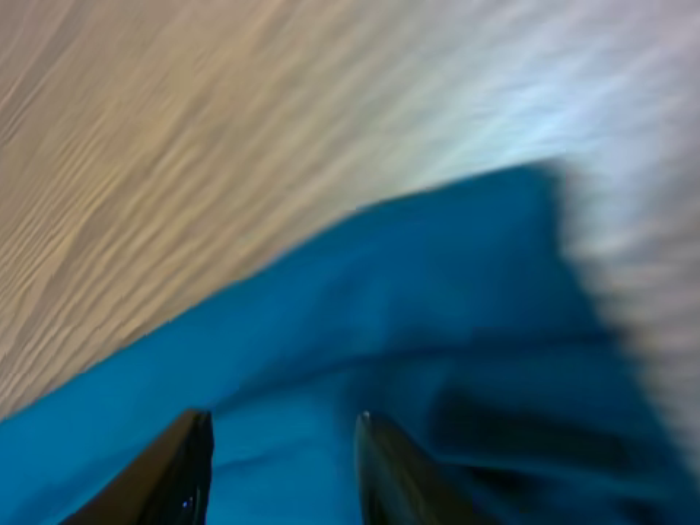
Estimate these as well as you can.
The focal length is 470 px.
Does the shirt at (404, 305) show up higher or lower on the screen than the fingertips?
higher

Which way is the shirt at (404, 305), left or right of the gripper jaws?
right

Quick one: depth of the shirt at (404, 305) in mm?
155

